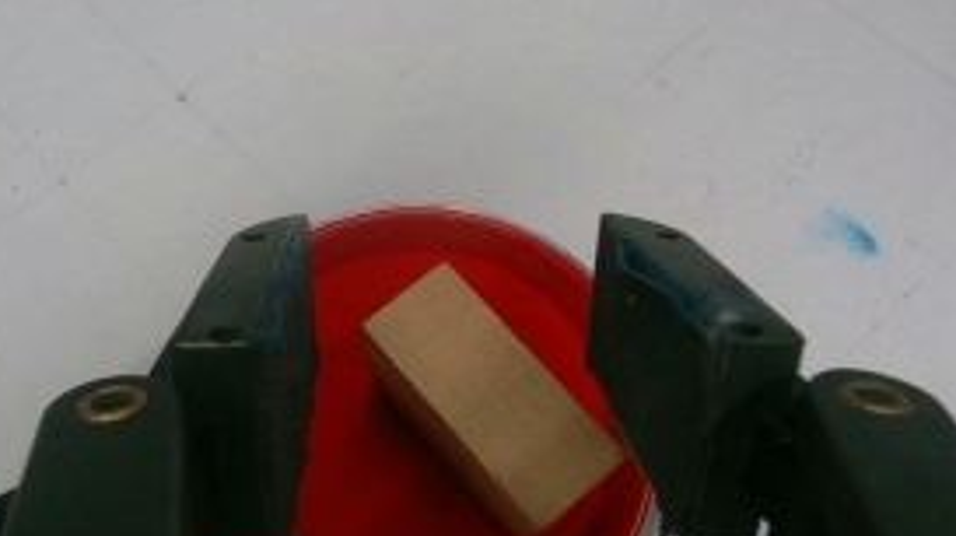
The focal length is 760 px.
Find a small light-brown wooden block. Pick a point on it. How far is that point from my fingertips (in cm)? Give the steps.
Where the fingertips would meet: pixel (447, 293), depth ≈ 10.8 cm
Small light-brown wooden block: pixel (488, 404), depth ≈ 9.8 cm
Ahead = object depth − fingertip depth = 9.8 − 10.8 = -1.0 cm
Right of the fingertips ≈ 0.5 cm
Down from the fingertips ≈ 1.5 cm
Total distance = √(ahead² + right² + down²) = √((-1.0)² + 0.5² + 1.5²) = 1.9 cm
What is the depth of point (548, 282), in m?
0.130
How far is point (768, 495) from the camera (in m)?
0.074
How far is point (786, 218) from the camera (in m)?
0.149
